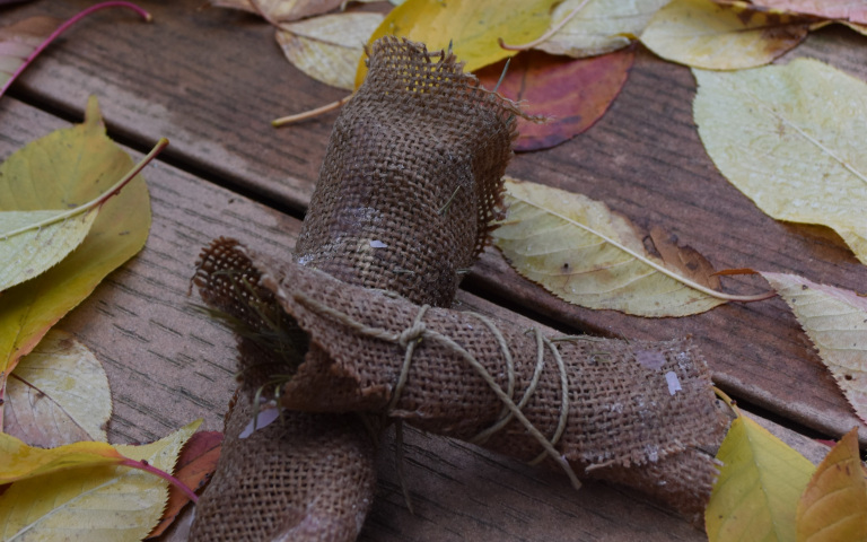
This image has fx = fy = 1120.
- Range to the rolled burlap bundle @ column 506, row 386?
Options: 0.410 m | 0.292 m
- 0.292 m
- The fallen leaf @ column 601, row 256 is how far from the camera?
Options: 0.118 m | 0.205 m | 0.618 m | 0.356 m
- 0.356 m
